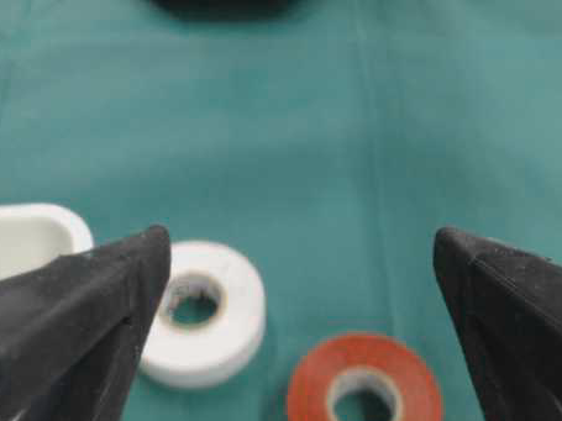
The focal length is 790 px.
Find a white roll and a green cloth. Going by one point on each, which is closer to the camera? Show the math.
White roll: at (185, 356), depth ≈ 39.7 cm
Green cloth: at (500, 94), depth ≈ 54.4 cm
Compare the depths: 39.7 < 54.4
Answer: white roll
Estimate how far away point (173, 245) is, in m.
0.462
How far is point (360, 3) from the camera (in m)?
0.608
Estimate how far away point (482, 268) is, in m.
0.134
